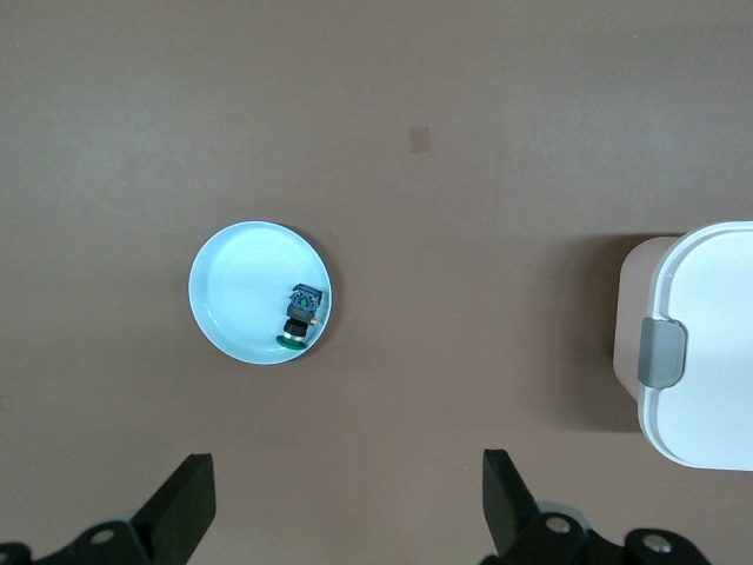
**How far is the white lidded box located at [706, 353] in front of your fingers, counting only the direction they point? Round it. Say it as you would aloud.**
Twenty-five centimetres.

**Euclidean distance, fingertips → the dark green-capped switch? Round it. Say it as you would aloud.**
Forty-one centimetres.

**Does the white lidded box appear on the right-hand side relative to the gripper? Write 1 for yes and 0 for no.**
1

